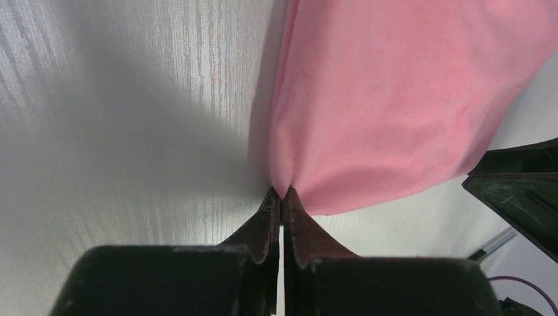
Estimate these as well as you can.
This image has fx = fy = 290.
Report the point-to-point distance between the spot at (302, 47) and the pink t-shirt at (395, 99).
Answer: 2.7 in
Guess how far the spot at (302, 47) is from the lens.
Answer: 4.4 in
Is the spot at (322, 20) nearer the camera than the spot at (384, 101), or is it the reverse?
Answer: The spot at (322, 20)
Checking: how far is the pink t-shirt at (395, 99) from my camera right now?
Answer: 6.1 in
